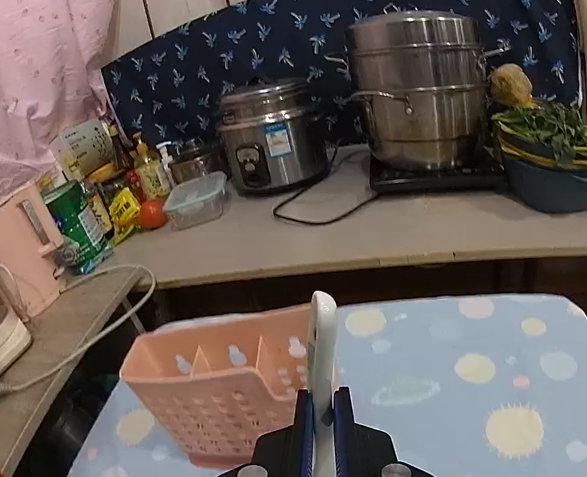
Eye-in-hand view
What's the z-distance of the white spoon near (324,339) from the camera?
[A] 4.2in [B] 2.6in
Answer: A
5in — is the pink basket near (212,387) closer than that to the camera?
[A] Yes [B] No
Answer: B
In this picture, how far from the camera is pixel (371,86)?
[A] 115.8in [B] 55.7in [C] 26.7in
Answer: C
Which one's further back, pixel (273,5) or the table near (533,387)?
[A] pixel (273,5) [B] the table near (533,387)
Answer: A
